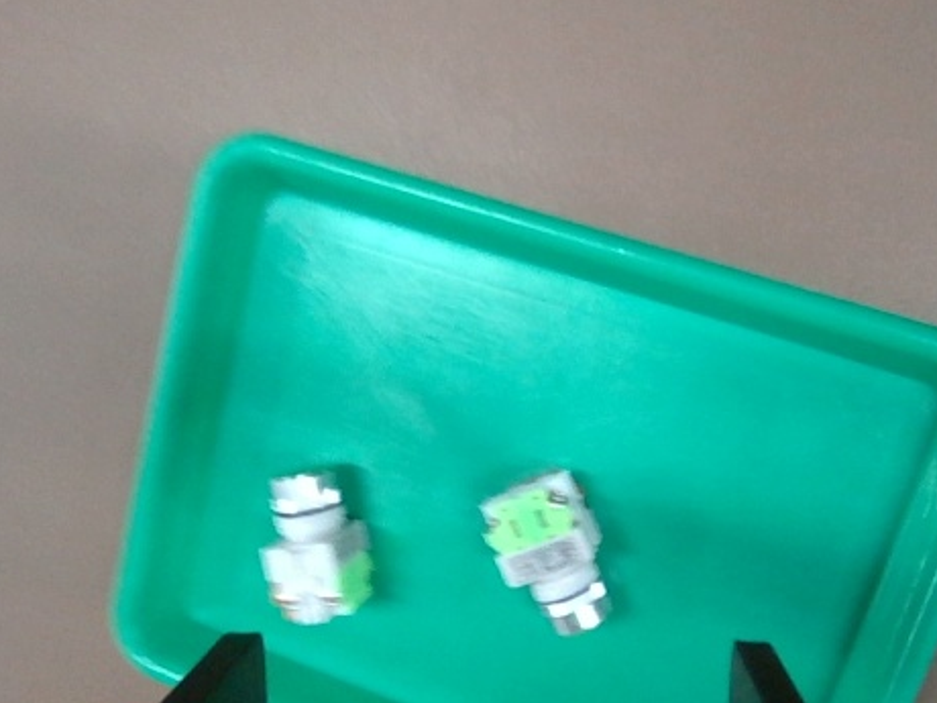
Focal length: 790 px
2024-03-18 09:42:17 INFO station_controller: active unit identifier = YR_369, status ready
> Could you tell me how far to the left or right the green tray at column 789, row 441 is from the fingers? Round it.
Right 11 centimetres
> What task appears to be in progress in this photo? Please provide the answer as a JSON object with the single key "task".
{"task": "picking up or placing small components in a container"}
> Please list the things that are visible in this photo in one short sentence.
The photo shows a green tray on a brownish surface, two small white and light green components with silvery ends, and two dark gripper tips.
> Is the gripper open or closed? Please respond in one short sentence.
The gripper is open, as its two fingertips are set well apart.
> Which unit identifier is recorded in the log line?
YR_369
> Tell me the up/down offset of the green tray at column 789, row 441 relative to the end effector's line of sight in the wrist image. Round it.
Up 3 centimetres
